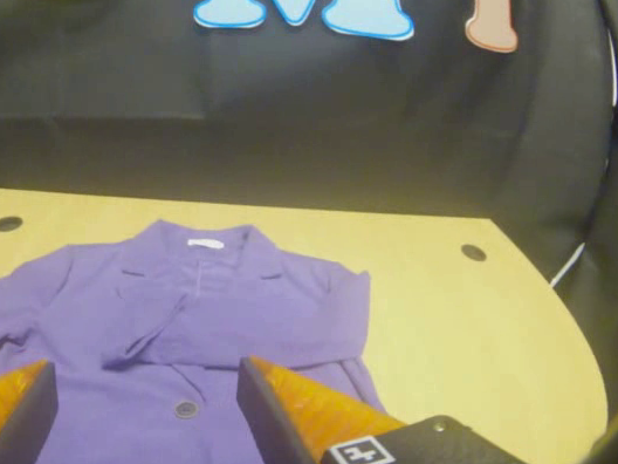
the spot at 375,233 observed depth: 65.6 cm
farther from lens, the spot at 379,182 or the spot at 96,428: the spot at 379,182
far object the spot at 7,291 vs the spot at 441,154: the spot at 441,154
the spot at 311,198 z distance from camera: 70.0 cm
depth reading for the spot at 73,107: 52.3 cm
3D distance between the spot at 96,428 and the spot at 7,291: 25.0 cm
